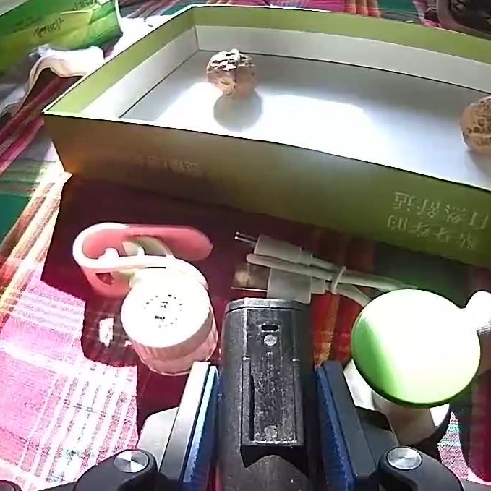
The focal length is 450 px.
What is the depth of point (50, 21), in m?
0.287
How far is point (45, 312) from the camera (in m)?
0.152
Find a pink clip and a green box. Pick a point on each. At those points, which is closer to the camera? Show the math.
Pink clip: pixel (101, 253), depth ~ 15.1 cm
Green box: pixel (346, 139), depth ~ 20.2 cm
Depths: 15.1 < 20.2
Answer: pink clip
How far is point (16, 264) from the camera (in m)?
0.169
